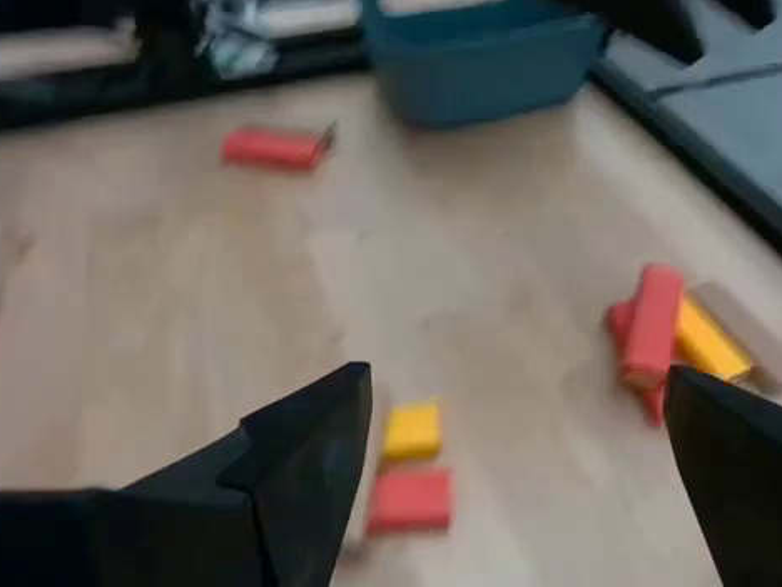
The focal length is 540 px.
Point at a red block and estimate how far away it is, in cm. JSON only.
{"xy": [410, 495], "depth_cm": 24.7}
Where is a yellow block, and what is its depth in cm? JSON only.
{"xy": [710, 352], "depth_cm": 30.1}
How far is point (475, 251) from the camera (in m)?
0.373
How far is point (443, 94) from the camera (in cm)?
43.9
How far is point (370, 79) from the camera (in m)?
0.529
